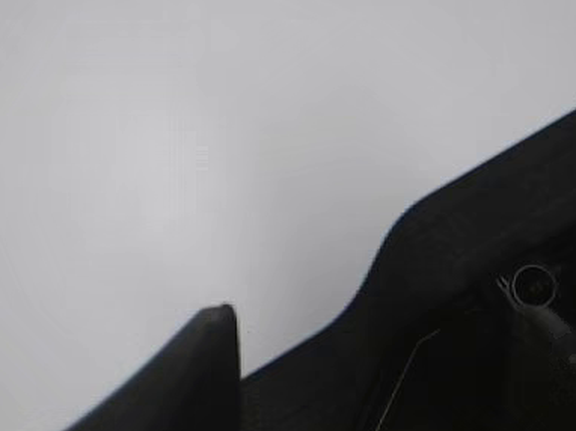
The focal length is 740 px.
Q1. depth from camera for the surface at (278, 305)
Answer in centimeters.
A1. It's 29.1 cm away.

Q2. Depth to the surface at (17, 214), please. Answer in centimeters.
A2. I'd estimate 30.0 cm.

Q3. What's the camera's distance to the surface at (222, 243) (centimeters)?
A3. About 29.5 cm.

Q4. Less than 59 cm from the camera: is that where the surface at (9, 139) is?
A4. Yep

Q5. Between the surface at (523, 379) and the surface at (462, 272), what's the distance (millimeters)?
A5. Around 934 mm.

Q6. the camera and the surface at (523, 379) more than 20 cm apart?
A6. Nope

